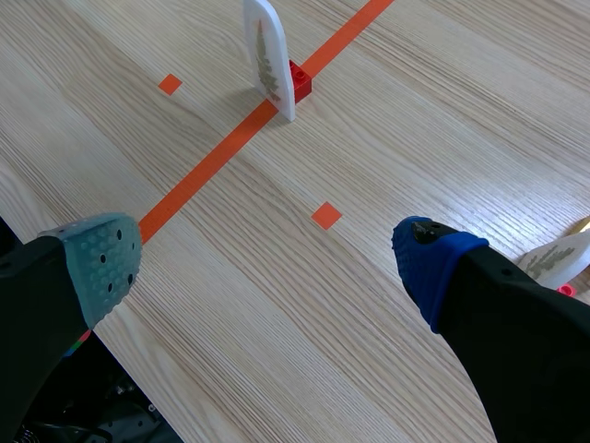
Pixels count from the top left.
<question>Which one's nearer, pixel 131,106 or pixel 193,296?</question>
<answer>Pixel 193,296</answer>
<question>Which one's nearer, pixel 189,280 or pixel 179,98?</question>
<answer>Pixel 189,280</answer>
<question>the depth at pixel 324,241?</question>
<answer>31.2 centimetres</answer>
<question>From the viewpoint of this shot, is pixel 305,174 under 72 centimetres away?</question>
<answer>Yes</answer>
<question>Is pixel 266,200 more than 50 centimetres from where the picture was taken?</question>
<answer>No</answer>
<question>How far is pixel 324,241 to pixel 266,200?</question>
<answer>6.5 centimetres</answer>
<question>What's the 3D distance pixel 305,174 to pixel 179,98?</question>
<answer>15.9 centimetres</answer>
